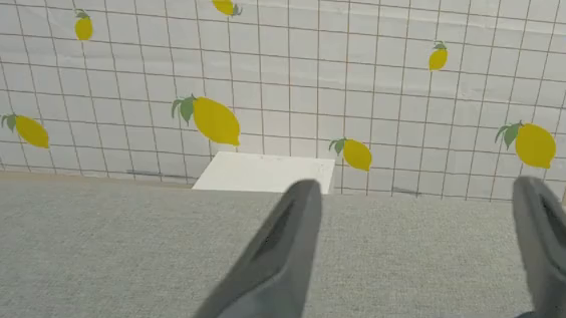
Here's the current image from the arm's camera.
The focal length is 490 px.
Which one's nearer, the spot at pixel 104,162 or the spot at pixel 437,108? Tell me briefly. Going with the spot at pixel 437,108.
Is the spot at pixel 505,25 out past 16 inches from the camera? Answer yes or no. yes
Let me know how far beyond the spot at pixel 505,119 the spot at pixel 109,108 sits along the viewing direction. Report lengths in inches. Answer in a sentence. It's 5.5 inches deeper.
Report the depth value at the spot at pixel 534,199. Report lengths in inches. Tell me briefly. Somewhere near 3.9 inches.
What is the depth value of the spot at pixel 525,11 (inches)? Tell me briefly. 29.8 inches or so.
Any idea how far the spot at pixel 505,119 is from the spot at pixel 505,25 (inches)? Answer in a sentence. That's roughly 6.8 inches.
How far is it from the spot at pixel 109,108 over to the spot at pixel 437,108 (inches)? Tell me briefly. ~23.4 inches
